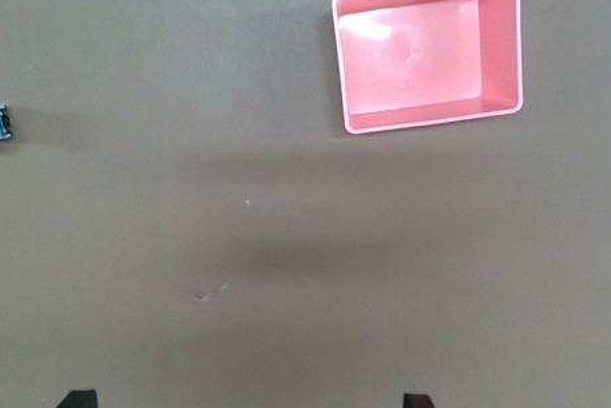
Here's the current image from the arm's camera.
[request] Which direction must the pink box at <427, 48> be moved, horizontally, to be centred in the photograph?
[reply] left
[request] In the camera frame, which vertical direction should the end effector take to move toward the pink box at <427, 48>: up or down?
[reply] up
